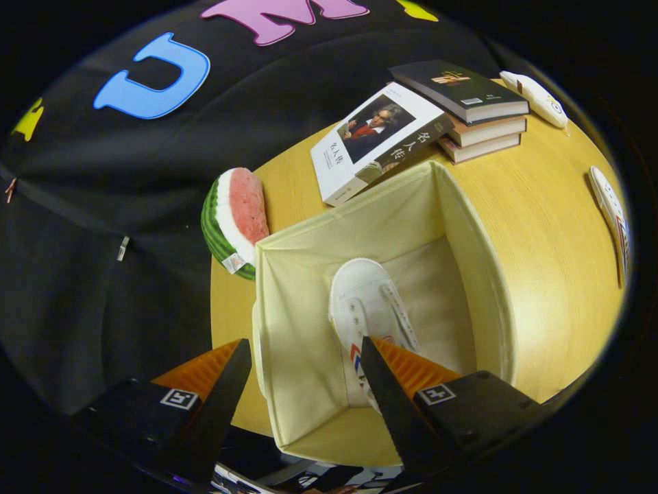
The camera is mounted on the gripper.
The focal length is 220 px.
The cream fabric storage box @ (301, 302) has a depth from the camera of 0.27 m.
The portrait cover @ (376, 140) has a depth from the camera of 0.32 m.
The spot at (460, 149) has a depth from the camera of 0.29 m.
The spot at (456, 259) has a depth from the camera of 0.26 m.
The spot at (164, 281) has a depth from the camera of 0.72 m.
The spot at (421, 241) has a depth from the camera of 0.29 m.
As the crow flies, the portrait cover @ (376, 140) to the cream fabric storage box @ (301, 302) is 0.30 m.
